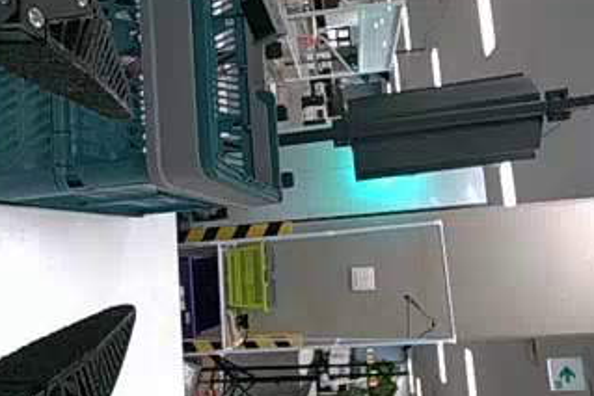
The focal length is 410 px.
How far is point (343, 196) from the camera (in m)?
2.331
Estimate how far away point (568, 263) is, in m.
2.097
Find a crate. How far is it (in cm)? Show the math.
Pixel: (248, 279)
Edges: (245, 245), (249, 308)
Size in pixels = √((249 − 245)² + (308 − 245)²) = 63 px
Real size ≈ 31.7 cm
Depth = focal length × real size ÷ size in pixels = 410 × 31.7 ÷ 63 = 206.3 cm
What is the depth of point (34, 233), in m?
0.447
